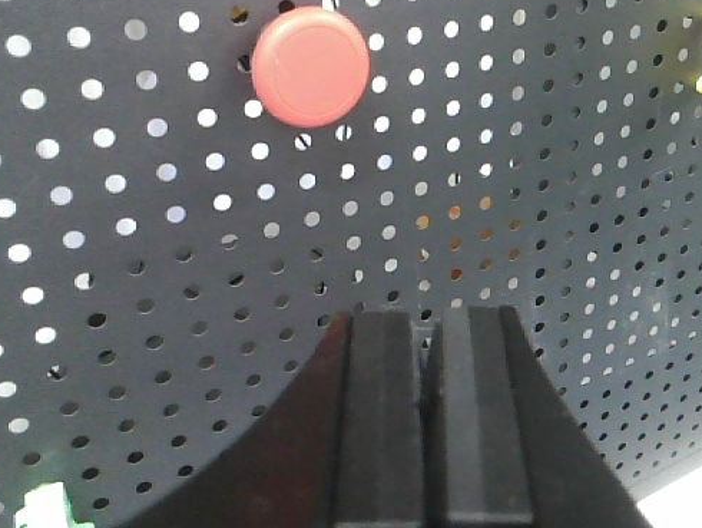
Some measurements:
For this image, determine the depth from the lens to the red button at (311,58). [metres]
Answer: 0.223 metres from the camera.
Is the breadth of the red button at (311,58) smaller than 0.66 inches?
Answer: nope
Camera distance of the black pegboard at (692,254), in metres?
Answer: It's about 0.393 metres away.
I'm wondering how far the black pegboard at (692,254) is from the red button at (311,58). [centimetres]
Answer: The distance is about 26.4 centimetres.
